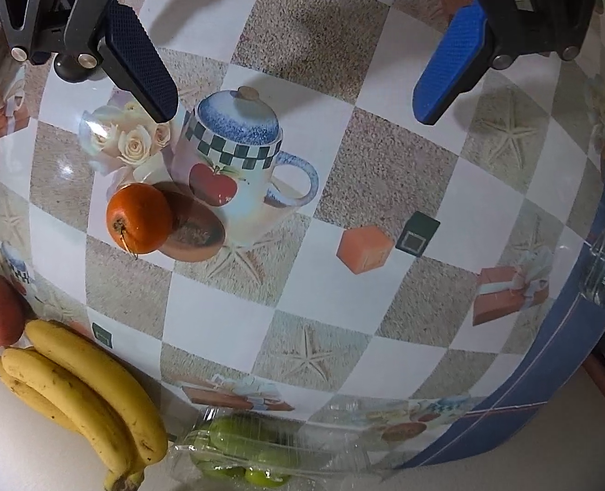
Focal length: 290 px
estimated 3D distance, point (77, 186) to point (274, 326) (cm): 15.6
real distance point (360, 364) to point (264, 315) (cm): 8.0
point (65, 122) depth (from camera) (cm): 12.0
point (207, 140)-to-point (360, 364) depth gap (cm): 5.8
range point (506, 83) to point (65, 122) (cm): 27.7
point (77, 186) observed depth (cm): 13.6
